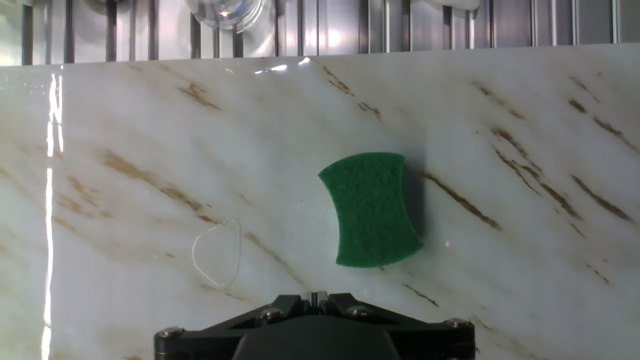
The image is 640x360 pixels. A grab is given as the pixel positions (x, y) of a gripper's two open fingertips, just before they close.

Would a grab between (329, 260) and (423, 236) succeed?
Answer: Yes

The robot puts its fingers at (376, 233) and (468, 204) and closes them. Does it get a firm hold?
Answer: No

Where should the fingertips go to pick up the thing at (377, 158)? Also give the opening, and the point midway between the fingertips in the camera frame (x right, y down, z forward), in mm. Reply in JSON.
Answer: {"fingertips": [[325, 218], [411, 199]], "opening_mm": 82, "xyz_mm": [42, 30, 418]}

